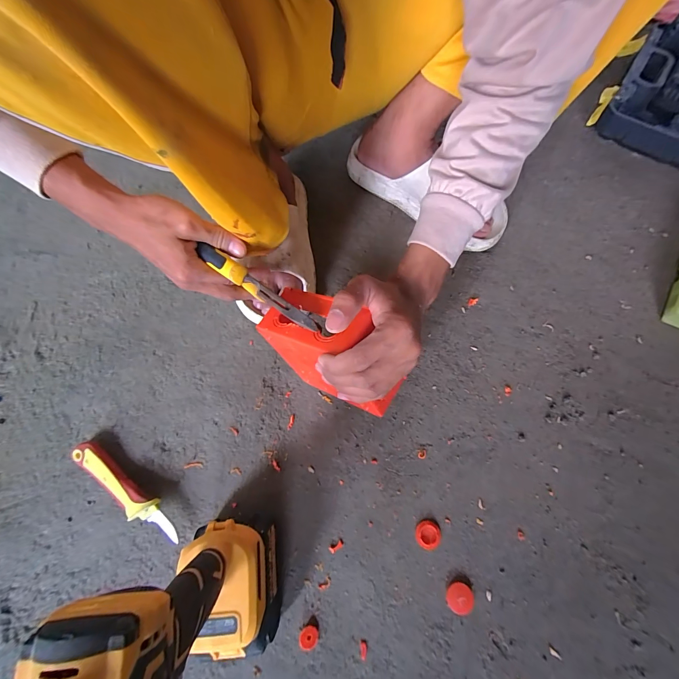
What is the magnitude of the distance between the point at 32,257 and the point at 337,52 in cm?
54.7

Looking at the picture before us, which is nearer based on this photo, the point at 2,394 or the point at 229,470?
the point at 229,470

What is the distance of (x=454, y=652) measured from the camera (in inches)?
12.65

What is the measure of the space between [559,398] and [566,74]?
1.116 feet

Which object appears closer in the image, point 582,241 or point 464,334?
point 464,334

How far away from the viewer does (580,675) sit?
30.8 cm

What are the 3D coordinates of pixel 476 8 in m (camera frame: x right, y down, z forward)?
(0.109, -0.262, 0.255)

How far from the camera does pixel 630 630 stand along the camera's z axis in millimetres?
320

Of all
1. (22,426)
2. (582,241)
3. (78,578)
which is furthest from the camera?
(582,241)

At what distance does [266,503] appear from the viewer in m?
0.38

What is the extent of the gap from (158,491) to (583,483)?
0.50 meters

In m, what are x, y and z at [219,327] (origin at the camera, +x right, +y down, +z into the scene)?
(-0.169, -0.017, 0.451)

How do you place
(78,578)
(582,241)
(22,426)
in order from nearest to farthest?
1. (78,578)
2. (22,426)
3. (582,241)

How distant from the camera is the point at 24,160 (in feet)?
0.83

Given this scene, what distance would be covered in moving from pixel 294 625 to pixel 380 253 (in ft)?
1.54

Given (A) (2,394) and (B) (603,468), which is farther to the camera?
(A) (2,394)

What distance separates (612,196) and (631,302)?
0.18m

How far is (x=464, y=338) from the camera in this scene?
0.44 meters

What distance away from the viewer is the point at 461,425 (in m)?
0.40

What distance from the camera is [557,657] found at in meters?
0.31

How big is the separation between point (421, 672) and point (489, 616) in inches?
3.42

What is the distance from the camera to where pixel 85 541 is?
14.47 inches

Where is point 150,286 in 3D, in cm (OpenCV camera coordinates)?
(-28.4, -7.9, 48.3)
